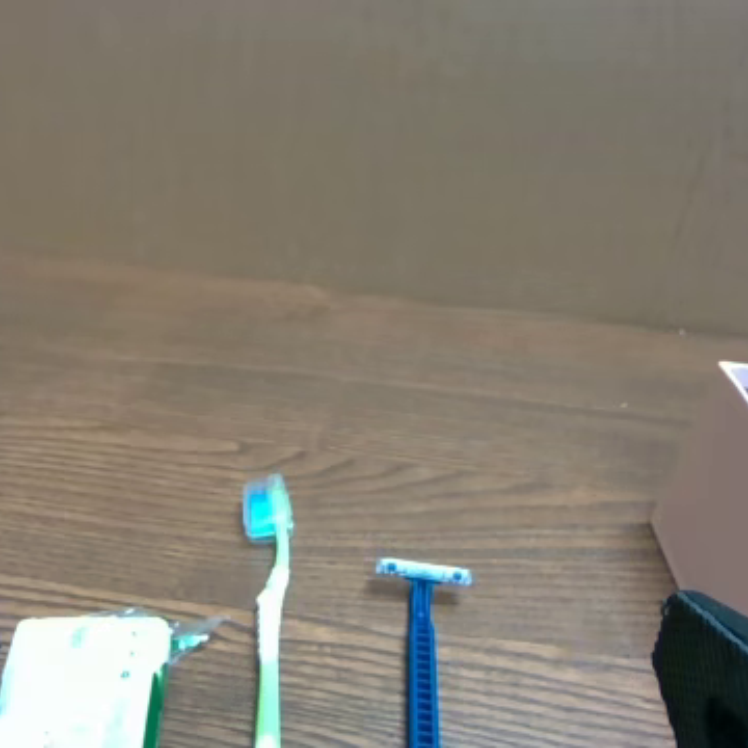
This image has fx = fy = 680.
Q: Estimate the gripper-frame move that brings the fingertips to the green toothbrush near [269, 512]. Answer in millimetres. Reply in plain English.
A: The fingertips will meet the green toothbrush near [269, 512] after a gripper-frame move of 32 millimetres to the left, 139 millimetres down and 206 millimetres forward.
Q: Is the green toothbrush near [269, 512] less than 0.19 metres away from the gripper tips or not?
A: no
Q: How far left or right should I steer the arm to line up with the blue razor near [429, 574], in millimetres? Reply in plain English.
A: Lining my fingers up with the blue razor near [429, 574] takes a sideways move of 45 millimetres to the right.
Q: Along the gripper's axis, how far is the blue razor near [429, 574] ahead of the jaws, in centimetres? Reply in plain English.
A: In the gripper's forward direction, the gap from the tips to the blue razor near [429, 574] measures 16.8 centimetres.
